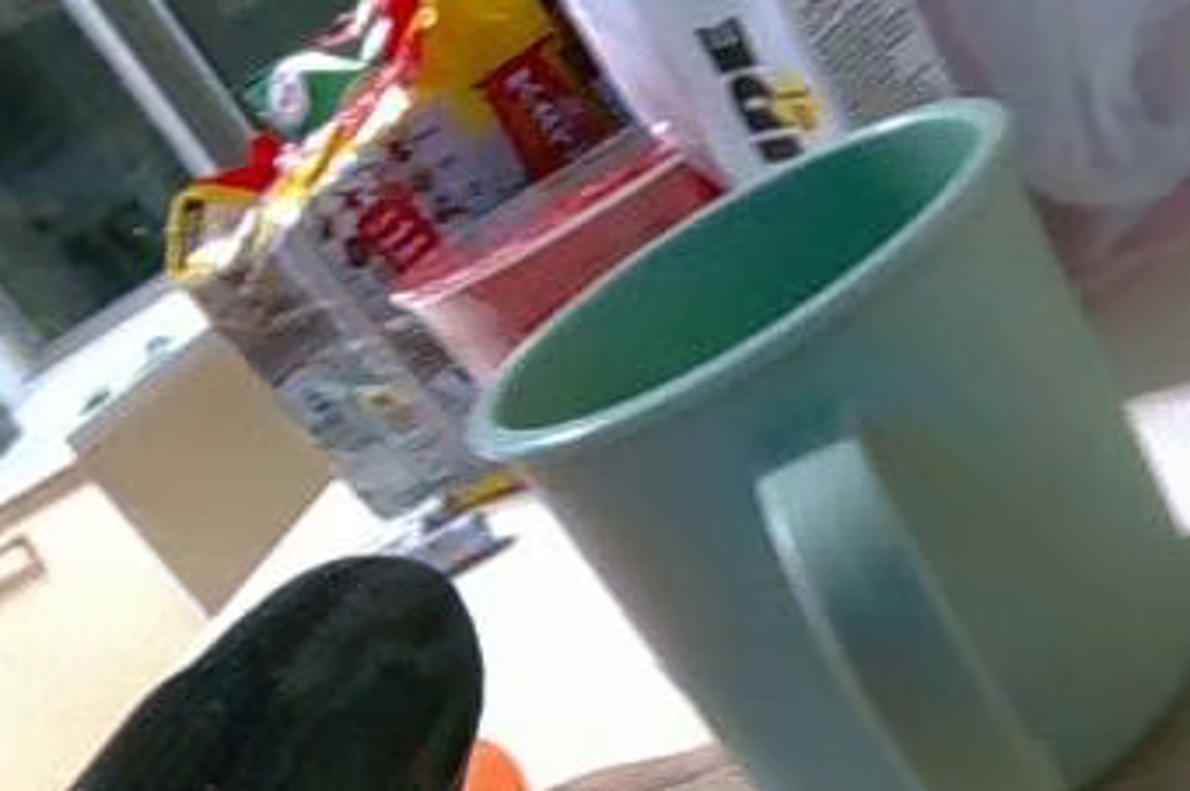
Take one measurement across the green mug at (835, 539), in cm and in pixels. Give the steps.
Actual size ≈ 7.3 cm
Edges: (669, 678), (1089, 329)
Size in the image = √((1089 - 669)² + (678 - 329)²) = 546 px
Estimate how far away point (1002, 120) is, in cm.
17.9
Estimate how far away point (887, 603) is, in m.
0.14
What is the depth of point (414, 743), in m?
0.09
